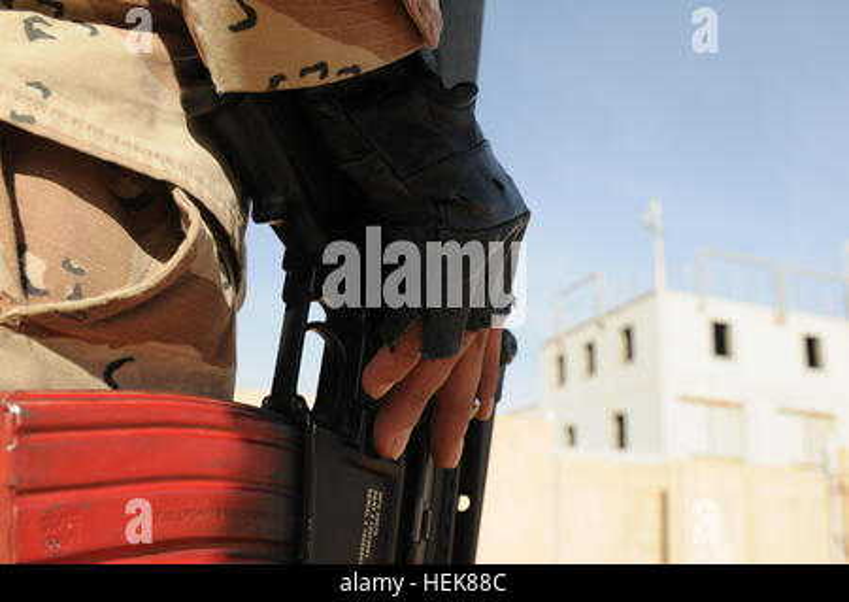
The black fingerless glove appears at a camera distance of 63.3 centimeters.
